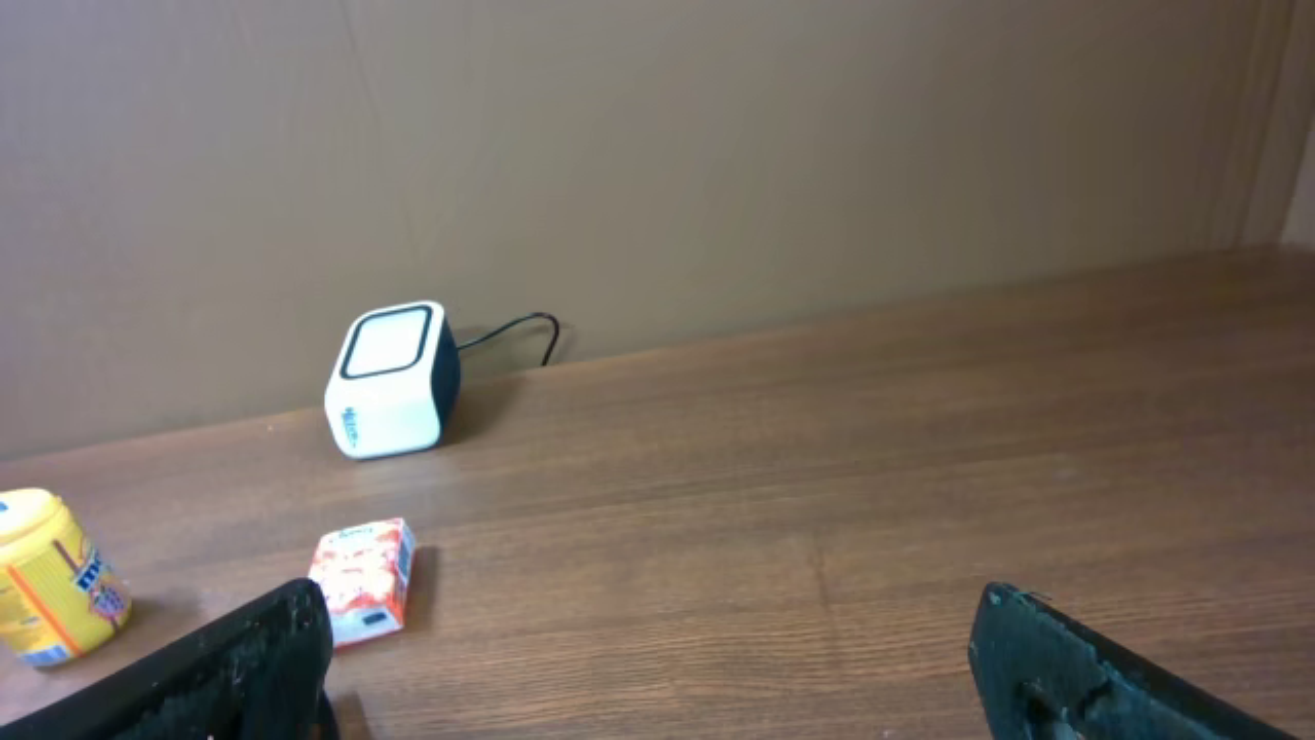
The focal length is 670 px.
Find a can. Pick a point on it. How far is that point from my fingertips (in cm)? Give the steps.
Where the fingertips would meet: pixel (649, 613), depth ≈ 9.5 cm
Can: pixel (66, 603), depth ≈ 37.7 cm
Forward = object depth - fingertip depth = 37.7 - 9.5 = 28.2 cm
Right of the fingertips ≈ -33.3 cm
Down from the fingertips ≈ 9.9 cm
Straight-line distance = √(forward² + right² + down²) = √(28.2² + (-33.3)² + 9.9²) = 44.7 cm
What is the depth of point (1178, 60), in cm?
54.3
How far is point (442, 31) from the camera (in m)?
0.538
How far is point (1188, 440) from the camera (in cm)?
37.8
